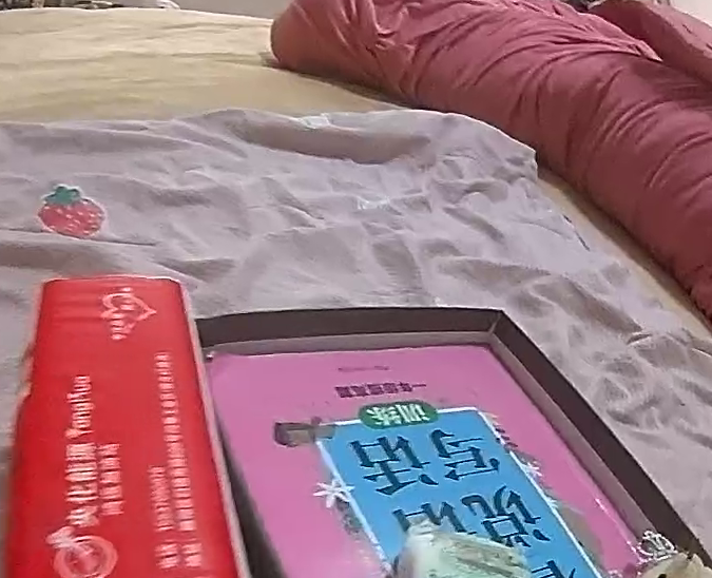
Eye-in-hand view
Give the depth of the surface at x=238, y=194 relative to the camera. A rough figure will do. Spell it out.
Fifty-six centimetres
quick check: the surface at x=166, y=434 or the surface at x=390, y=531 closer to cam?
The surface at x=166, y=434
Estimate depth: the surface at x=412, y=544. A rough figure will do. Spell it out.
Twenty-five centimetres
Is distance camera to the surface at x=95, y=36 smaller than 300 centimetres?
Yes
What depth would a depth sensor at the camera report for the surface at x=176, y=276? A rough figure will do. Spell it out.
Forty-four centimetres
